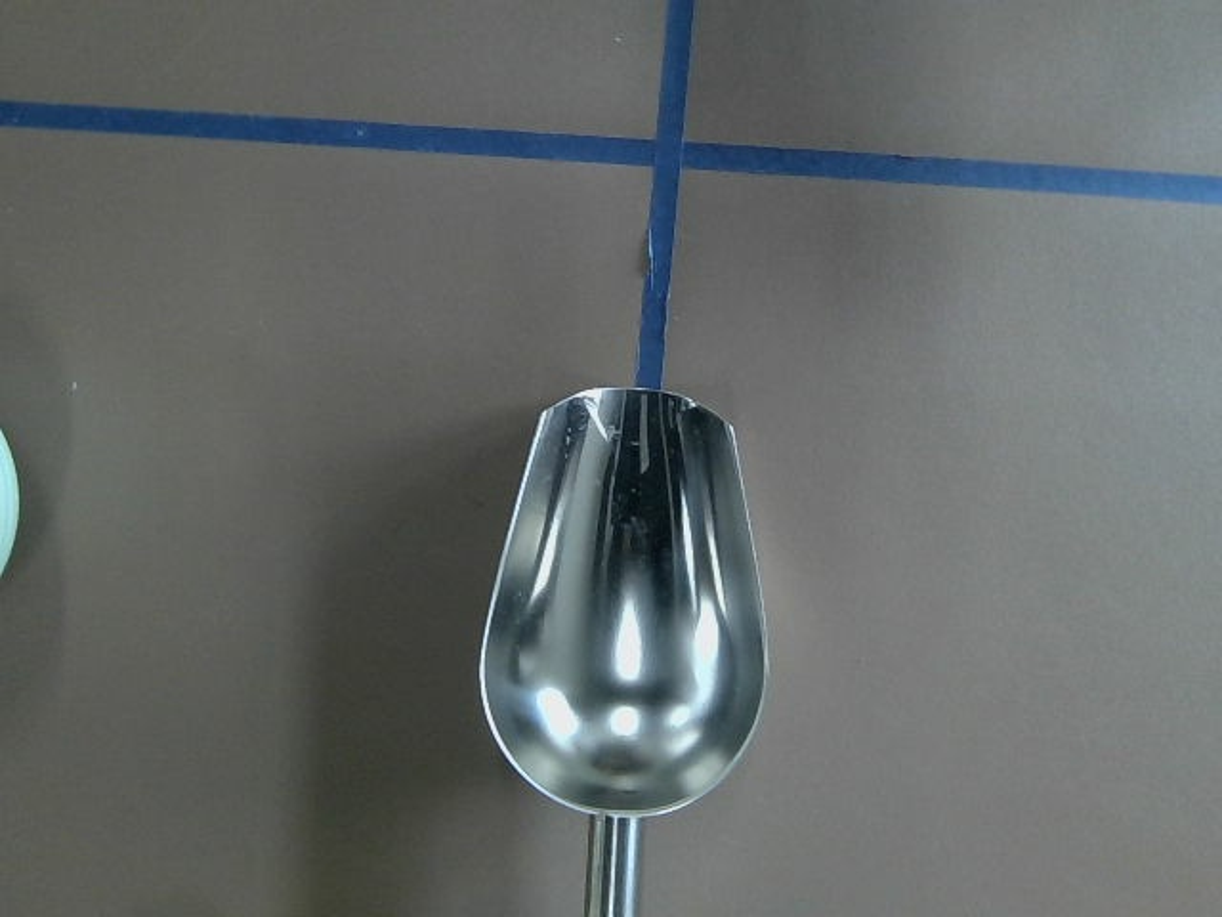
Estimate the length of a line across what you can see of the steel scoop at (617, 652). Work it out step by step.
Physical span ≈ 10.1 cm
Endpoints: (482, 652), (764, 652)
Apparent span = 764 − 482 = 282 px
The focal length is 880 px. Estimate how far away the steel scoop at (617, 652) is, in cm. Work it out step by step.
Distance = focal length × physical span / apparent span = 880 × 10.1 / 282 = 31.5 cm
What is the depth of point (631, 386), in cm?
34.1
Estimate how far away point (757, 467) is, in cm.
33.9
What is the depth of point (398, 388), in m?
0.344
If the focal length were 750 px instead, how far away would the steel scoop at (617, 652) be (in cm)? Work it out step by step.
Distance = focal length × physical span / apparent span = 750 × 10.1 / 282 = 26.9 cm
